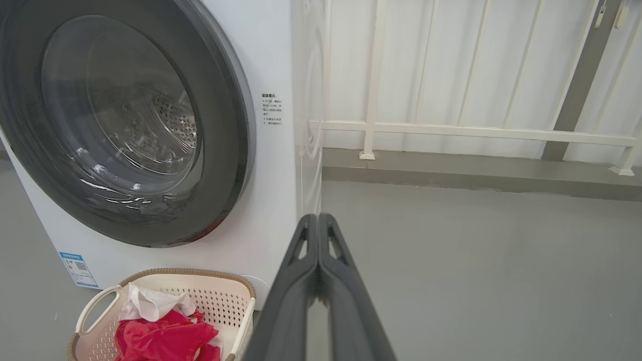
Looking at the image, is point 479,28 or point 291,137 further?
point 479,28

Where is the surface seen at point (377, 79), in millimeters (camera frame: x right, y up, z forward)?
(227, 408, 1146)

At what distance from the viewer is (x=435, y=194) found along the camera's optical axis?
45.78 inches

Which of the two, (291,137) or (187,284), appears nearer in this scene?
(291,137)

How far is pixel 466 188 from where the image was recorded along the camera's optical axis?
120.0 cm

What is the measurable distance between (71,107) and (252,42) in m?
0.39

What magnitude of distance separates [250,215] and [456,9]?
112.2 cm

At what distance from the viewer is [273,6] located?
354mm

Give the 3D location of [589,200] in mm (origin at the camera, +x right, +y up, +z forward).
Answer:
(1027, -76, 1091)

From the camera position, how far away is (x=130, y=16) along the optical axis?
0.35 metres

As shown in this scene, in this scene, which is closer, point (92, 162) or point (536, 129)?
point (92, 162)

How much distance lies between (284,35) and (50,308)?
32.92 inches

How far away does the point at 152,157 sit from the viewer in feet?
1.71

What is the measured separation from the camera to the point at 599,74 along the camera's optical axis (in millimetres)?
1118

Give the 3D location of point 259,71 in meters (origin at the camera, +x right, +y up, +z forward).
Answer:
(-0.088, 0.154, 0.392)

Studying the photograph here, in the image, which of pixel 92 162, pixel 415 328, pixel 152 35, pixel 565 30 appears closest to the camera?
pixel 152 35

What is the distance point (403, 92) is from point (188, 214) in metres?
1.04

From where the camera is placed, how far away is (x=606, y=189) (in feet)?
3.59

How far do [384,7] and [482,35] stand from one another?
394 millimetres

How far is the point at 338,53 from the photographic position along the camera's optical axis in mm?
1170

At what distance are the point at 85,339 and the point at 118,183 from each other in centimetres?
27.5

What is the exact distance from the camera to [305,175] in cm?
54.4

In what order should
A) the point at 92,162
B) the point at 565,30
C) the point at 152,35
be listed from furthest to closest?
the point at 565,30 > the point at 92,162 > the point at 152,35
